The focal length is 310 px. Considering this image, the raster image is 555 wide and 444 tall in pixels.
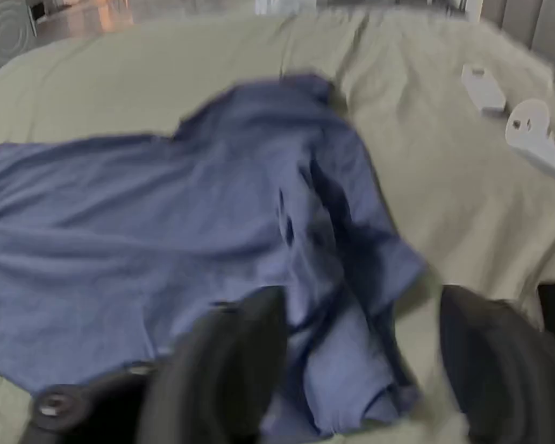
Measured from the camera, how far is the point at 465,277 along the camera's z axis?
21.4 cm

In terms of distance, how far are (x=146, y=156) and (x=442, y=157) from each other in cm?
34.8

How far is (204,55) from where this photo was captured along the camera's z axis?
0.554m

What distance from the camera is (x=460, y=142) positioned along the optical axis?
31.6 centimetres

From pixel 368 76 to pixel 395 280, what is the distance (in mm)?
357

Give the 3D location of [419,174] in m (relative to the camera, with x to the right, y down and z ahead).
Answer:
(0.148, -0.048, 0.293)

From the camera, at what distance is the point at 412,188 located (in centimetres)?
28.3

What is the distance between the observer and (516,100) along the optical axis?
0.360 metres

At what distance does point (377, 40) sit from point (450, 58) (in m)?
0.169

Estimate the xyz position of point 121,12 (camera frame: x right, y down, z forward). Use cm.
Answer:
(-257.0, -282.1, 352.0)

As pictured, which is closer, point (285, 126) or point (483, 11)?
point (285, 126)

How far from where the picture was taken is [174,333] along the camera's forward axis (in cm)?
22.3

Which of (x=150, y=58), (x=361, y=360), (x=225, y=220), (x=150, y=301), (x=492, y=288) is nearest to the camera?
(x=361, y=360)

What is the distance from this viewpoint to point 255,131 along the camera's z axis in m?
0.343

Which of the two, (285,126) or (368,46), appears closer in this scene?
(285,126)

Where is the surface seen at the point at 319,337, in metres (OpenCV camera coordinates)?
(0.024, 0.078, 0.197)

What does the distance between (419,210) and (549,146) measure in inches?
8.10

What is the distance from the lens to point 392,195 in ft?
0.918

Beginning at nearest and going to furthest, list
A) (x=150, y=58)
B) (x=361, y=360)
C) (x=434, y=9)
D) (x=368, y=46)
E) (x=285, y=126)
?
(x=361, y=360)
(x=285, y=126)
(x=368, y=46)
(x=150, y=58)
(x=434, y=9)

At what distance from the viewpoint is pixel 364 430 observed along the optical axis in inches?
6.56

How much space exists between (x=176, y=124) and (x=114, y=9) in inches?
205.31

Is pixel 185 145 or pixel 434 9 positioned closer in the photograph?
pixel 185 145

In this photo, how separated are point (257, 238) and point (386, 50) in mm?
477
